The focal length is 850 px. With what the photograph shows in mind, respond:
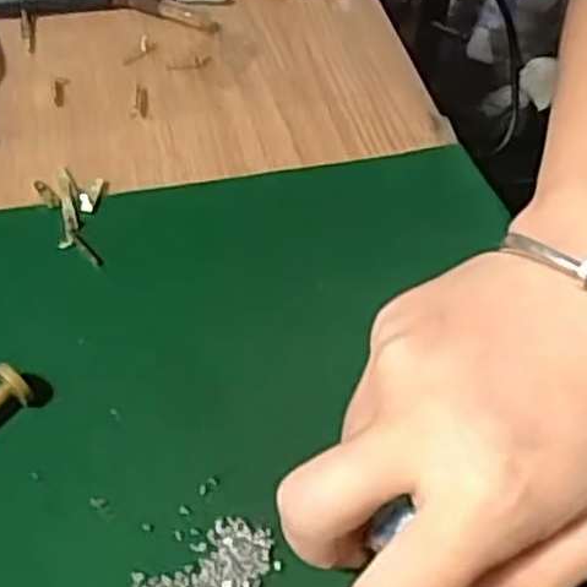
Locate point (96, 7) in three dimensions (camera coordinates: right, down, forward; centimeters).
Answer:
(-9.8, -14.3, 40.8)

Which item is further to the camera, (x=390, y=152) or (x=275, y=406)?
(x=390, y=152)

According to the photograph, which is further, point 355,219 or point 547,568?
point 355,219

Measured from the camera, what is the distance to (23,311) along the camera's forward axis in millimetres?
305

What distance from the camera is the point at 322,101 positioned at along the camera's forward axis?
0.379 m

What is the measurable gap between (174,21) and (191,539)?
251 millimetres

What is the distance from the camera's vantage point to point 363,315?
29.6cm

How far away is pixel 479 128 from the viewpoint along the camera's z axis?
34.83 inches

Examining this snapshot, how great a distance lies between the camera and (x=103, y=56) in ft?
1.277

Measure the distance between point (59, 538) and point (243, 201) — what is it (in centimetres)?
14.5

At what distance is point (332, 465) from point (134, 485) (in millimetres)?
75

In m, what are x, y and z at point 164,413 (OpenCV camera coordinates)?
(-0.042, 0.039, 0.279)

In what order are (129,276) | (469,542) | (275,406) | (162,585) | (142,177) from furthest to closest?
(142,177) > (129,276) > (275,406) > (162,585) > (469,542)

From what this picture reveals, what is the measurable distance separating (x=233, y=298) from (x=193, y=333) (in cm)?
2.0

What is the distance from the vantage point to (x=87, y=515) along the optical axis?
25.9 centimetres

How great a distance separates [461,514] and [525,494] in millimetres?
15

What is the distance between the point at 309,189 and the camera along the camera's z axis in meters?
0.344

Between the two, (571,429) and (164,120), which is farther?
(164,120)

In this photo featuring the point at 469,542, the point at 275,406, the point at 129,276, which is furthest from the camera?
the point at 129,276

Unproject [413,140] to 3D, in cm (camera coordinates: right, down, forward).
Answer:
(5.0, -6.5, 36.4)

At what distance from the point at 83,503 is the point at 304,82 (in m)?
0.214

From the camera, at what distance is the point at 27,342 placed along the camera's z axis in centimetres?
29.7

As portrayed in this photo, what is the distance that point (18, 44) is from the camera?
1.300 ft
